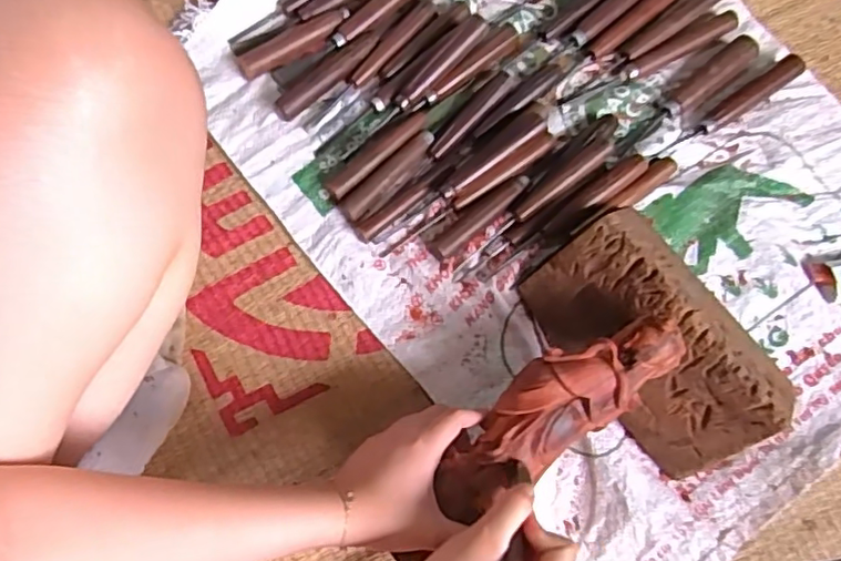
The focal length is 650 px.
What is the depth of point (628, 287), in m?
0.50
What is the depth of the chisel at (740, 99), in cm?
59.7
